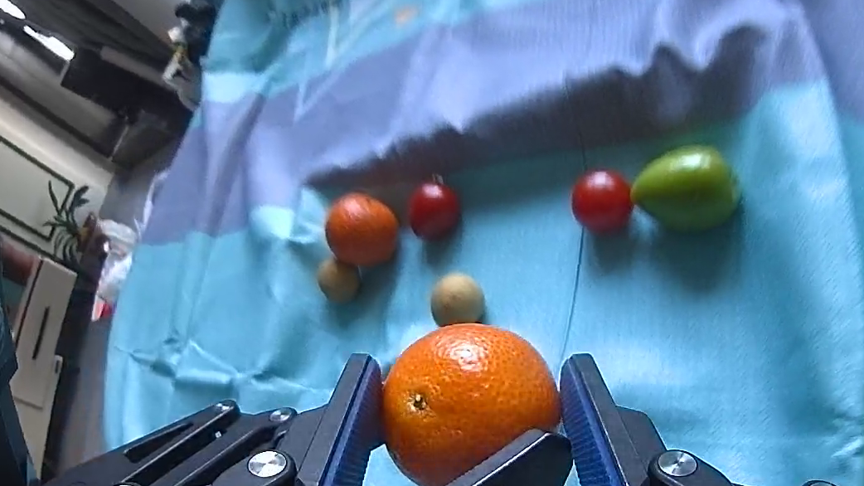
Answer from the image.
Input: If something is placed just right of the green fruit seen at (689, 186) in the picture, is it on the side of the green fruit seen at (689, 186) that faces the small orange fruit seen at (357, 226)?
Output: No
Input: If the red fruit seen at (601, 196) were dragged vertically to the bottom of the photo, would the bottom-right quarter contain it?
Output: Yes
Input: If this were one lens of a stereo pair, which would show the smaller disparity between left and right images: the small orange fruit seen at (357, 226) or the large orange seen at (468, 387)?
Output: The small orange fruit
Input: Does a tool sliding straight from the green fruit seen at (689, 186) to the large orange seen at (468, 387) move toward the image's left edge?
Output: Yes
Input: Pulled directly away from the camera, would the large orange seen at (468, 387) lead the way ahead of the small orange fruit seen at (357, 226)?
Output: No
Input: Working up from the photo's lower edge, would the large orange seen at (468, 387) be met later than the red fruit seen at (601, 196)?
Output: No
